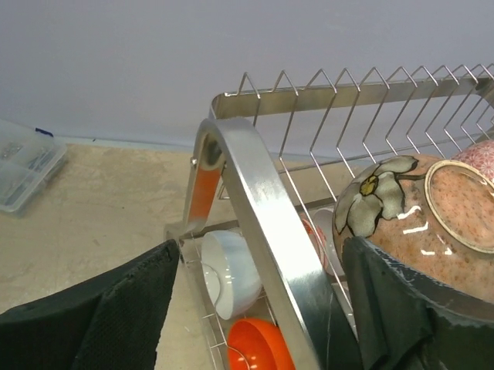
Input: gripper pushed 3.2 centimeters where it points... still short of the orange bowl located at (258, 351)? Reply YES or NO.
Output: YES
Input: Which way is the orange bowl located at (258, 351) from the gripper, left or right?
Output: left
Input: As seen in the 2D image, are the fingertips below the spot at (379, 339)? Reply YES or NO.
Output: NO
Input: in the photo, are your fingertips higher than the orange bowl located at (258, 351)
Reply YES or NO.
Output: YES
